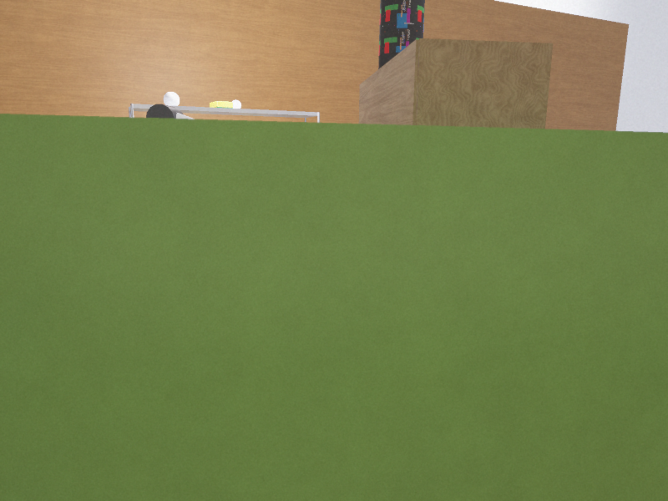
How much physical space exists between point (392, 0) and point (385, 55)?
0.086 meters

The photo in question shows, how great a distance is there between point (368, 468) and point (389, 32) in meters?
0.686

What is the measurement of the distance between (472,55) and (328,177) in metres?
0.305

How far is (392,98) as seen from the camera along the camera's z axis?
658mm

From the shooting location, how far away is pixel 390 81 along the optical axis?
0.672m

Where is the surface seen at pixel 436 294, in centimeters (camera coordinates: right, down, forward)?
(8.5, 3.6, 40.2)

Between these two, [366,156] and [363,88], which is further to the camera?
[363,88]

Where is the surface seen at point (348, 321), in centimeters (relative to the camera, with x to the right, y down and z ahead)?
(1.2, 5.6, 38.3)

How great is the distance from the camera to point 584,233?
43.8 cm

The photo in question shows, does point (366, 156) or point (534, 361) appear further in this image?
point (534, 361)

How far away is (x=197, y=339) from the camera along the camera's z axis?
0.349m

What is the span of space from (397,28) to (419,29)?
40 mm

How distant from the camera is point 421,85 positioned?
0.553m

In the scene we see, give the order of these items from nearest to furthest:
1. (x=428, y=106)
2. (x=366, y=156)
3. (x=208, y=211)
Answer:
(x=208, y=211) < (x=366, y=156) < (x=428, y=106)

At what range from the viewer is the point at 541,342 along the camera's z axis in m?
0.447

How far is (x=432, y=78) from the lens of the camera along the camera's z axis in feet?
1.812

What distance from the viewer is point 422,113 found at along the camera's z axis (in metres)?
0.559

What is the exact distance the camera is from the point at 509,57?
0.557 meters

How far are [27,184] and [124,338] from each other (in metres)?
0.116

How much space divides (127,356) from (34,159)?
0.461 ft

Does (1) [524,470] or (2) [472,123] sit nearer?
(1) [524,470]

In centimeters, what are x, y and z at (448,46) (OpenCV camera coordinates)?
(12.9, -23.0, 54.7)

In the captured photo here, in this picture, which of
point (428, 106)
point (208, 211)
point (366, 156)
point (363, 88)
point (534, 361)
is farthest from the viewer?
point (363, 88)
